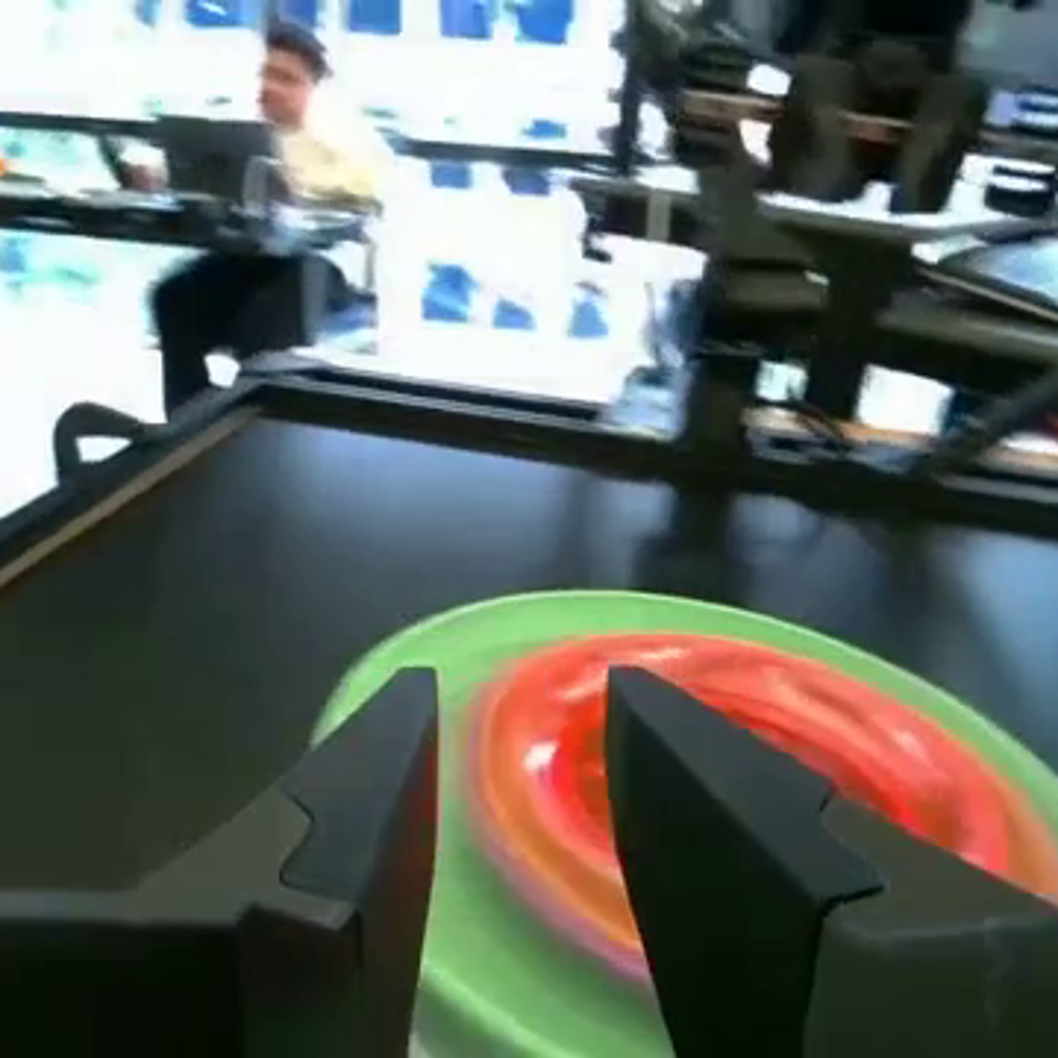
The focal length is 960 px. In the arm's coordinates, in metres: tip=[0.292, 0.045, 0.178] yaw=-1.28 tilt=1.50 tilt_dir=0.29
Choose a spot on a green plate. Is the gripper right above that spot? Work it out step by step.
Green plate: at (521, 997)
Going straight down, the gripper lands: below the image
Gap right in the image: about 0.028 m
Gap up in the image: about 0.102 m
Image right, in the arm's axes = (cos(yaw), sin(yaw)) = (cos(-1.28), sin(-1.28)) = (0.287, -0.958)
Image up, in the arm's axes = (-sin(yaw), cos(yaw)) = (0.958, 0.287)
Move = gap right * image right + gap up * image up = 0.028 * (0.287, -0.958) + 0.102 * (0.958, 0.287) = (0.106, 0.002) m
New position = tip + move = (0.292, 0.045) + (0.106, 0.002) = (0.398, 0.047) m
Distance to move = sqrt(0.106^2 + 0.002^2) = 0.106 m
Lined up (within 0.02 m)? 0.106 >= 0.02, so no
